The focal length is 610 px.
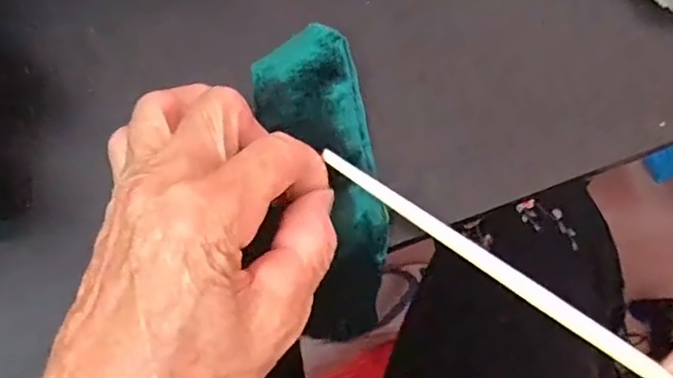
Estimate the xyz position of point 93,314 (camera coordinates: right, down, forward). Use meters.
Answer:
(-0.068, 0.035, 0.171)

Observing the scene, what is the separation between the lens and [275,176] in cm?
19.1

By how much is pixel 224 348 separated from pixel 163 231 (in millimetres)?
37

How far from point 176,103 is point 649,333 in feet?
3.096

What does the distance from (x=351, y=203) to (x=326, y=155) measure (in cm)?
2.1

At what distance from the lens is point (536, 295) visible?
0.230 meters

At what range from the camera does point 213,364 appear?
0.170m

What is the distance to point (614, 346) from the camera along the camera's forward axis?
23.2cm

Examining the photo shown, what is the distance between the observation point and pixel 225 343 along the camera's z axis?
17.2 cm

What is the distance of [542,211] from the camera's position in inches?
18.55

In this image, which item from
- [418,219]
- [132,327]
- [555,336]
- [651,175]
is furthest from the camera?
[651,175]

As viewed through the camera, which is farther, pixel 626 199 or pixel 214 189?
pixel 626 199

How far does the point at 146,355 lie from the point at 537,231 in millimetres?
367

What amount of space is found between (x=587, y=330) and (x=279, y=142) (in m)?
0.138

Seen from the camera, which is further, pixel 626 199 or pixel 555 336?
pixel 626 199

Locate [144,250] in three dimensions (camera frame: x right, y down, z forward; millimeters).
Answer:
(-53, 17, 169)

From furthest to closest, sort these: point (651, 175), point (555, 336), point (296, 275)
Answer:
1. point (651, 175)
2. point (555, 336)
3. point (296, 275)

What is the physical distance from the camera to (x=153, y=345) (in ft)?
0.538

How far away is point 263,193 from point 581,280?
357 mm

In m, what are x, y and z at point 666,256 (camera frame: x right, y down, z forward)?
(0.556, 0.114, 1.026)

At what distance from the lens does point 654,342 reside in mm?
951

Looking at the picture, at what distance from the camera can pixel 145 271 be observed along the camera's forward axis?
0.167m
